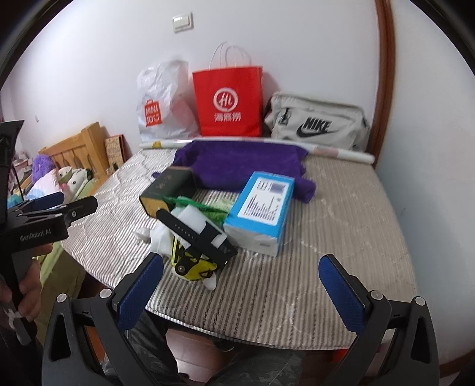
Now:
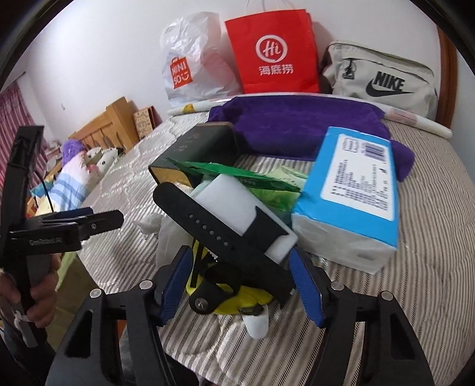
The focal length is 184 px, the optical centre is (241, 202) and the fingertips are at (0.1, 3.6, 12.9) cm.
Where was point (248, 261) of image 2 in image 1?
[203, 246]
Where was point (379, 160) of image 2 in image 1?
[278, 193]
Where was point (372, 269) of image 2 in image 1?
[272, 252]
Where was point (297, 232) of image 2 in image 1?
[226, 233]
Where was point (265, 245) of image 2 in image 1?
[211, 238]
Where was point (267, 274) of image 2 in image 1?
[213, 253]
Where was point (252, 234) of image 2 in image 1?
[204, 233]
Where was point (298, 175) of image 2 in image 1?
[231, 203]
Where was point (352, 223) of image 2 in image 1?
[253, 227]
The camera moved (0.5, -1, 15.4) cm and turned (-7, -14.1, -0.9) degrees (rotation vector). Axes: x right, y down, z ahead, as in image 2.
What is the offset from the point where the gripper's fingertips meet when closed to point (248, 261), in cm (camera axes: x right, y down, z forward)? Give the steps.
Same point in image 1: (203, 246)
Lens distortion: small
With the camera's turn undone = (203, 246) rotated by (7, 14.1, 0.9) degrees = (249, 222)
Disparity in y = 222 - 261 = -39 px
Pixels from centre = 222 - 202 = 20 px
Depth = (focal length * move down - pixels from centre * move ahead) / disparity = (184 * (-1) - 20 * 15.4) / (-39) = (-184 - 308) / (-39) = -492 / (-39) = 12.6 cm
Right of the camera ≈ 0.5 cm
Down from the camera ≈ 4.2 cm
From the fingertips = (right, down, depth) - fingertips = (0.5, 4.2, 12.6) - (0.1, 3.6, 12.9) = (0.4, 0.6, -0.3) cm
Between the fingers? yes
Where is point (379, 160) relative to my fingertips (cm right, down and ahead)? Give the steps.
Same point in image 1: (278, 193)
Lens distortion: too large to triangulate
Estimated depth ≈ 14.6 cm
Right of the camera ≈ 14.2 cm
Down from the camera ≈ -4.3 cm
From the fingertips = (right, down, depth) - fingertips = (14.2, -4.3, 14.6) - (0.1, 3.6, 12.9) = (14.1, -7.9, 1.7) cm
Between the fingers? no
